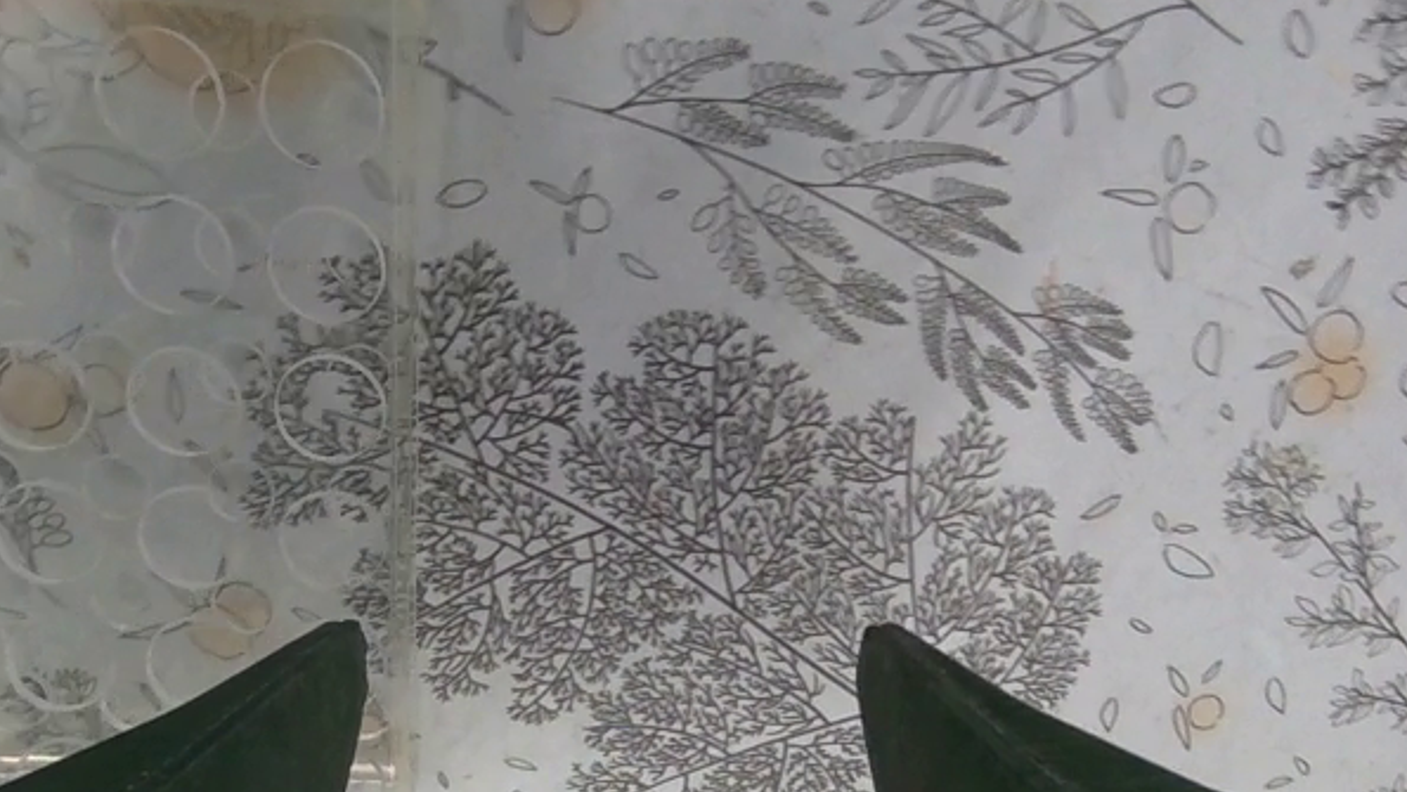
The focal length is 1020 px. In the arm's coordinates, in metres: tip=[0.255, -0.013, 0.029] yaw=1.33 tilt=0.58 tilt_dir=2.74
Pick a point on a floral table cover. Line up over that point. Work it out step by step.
Floral table cover: pixel (1025, 284)
Going straight down, the gripper lands at: (599, 574)
Gap right in the image ≈ 0.070 m
Gap up in the image ≈ 0.049 m
Image right, in the arm's axes = (cos(yaw), sin(yaw)) = (cos(1.33), sin(1.33)) = (0.238, 0.971)
Image up, in the arm's axes = (-sin(yaw), cos(yaw)) = (-0.971, 0.238)
Move = gap right × image right + gap up × image up = 0.070 × (0.238, 0.971) + 0.049 × (-0.971, 0.238) = (-0.031, 0.080) m
New position = tip + move = (0.255, -0.013) + (-0.031, 0.080) = (0.224, 0.067) m
Distance to move = √((-0.031)² + 0.080²) = 0.086 m
Already lined up (within 0.02 m)? 0.086 ≥ 0.02, so no
